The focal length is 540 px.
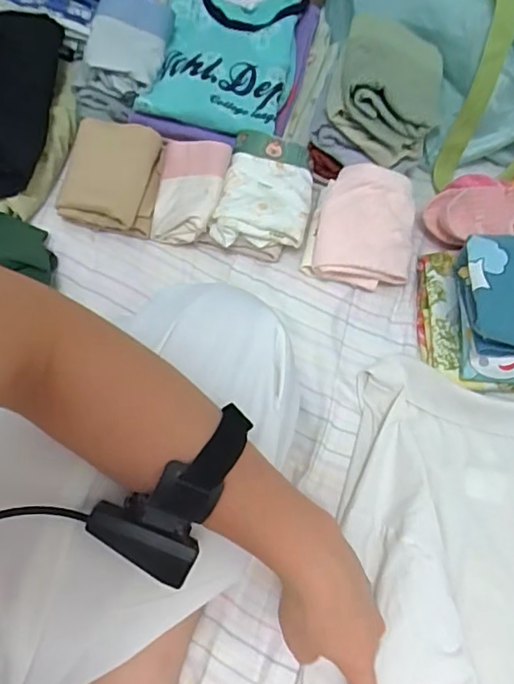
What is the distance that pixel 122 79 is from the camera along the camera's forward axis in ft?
1.875

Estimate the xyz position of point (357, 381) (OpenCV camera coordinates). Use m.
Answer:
(0.092, 0.037, 0.503)

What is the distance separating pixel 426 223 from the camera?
1.794 ft

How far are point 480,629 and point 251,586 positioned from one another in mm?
185

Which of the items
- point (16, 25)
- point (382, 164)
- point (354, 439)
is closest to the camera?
point (354, 439)

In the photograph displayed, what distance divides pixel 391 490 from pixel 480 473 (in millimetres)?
83

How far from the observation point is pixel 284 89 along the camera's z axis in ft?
1.960

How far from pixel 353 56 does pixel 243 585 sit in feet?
1.593

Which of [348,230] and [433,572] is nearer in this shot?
[433,572]

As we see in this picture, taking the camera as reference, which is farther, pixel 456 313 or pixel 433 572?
pixel 456 313

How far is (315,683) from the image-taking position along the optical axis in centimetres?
39.4

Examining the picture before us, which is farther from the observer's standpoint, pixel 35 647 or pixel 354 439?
pixel 354 439

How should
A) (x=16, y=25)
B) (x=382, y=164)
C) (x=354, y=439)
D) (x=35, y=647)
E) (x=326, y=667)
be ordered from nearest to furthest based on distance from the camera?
(x=35, y=647) < (x=326, y=667) < (x=354, y=439) < (x=382, y=164) < (x=16, y=25)

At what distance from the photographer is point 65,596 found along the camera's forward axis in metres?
0.352

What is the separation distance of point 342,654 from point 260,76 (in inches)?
21.26

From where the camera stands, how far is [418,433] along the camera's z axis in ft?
1.581

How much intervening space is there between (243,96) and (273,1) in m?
0.128

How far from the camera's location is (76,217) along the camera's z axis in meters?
0.568

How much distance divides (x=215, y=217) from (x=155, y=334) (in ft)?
0.632

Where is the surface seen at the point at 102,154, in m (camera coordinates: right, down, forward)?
(-0.163, -0.196, 0.583)

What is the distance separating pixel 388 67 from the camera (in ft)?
1.779

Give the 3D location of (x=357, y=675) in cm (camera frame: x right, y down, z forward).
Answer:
(6.5, 21.6, 33.9)

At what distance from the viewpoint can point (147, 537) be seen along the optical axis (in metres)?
0.320
